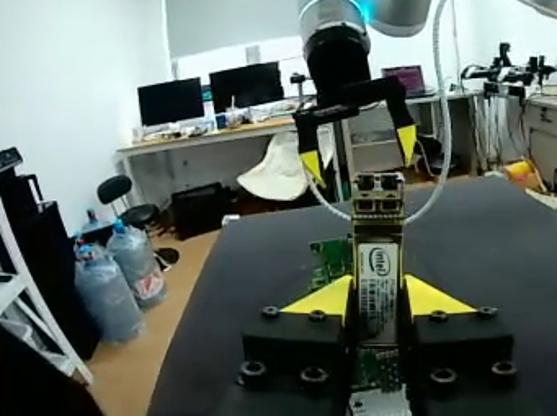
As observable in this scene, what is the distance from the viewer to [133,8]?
2.774m

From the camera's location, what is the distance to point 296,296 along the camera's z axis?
513mm

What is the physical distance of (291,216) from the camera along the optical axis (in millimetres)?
794

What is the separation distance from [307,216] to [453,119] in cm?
242.3

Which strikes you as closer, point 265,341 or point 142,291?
point 265,341

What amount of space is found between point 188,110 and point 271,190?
1.364 meters

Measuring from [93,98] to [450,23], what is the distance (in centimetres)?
315.1

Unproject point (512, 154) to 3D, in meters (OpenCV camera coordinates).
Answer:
(1.664, -0.351, 2.040)

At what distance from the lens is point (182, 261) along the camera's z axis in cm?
236.0

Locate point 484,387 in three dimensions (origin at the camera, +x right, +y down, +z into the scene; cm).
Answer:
(4.1, 4.3, 6.0)

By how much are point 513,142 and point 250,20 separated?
8.327 feet

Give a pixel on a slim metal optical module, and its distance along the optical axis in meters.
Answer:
(378, 248), 0.098 meters

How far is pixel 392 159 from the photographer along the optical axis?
293.0 centimetres

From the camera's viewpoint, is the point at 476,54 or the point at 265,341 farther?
the point at 476,54

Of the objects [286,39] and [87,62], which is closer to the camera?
[87,62]

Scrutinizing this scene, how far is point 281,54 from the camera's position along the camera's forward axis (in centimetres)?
298.4

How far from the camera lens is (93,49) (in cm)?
228.5

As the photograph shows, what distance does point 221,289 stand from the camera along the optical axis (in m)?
0.567
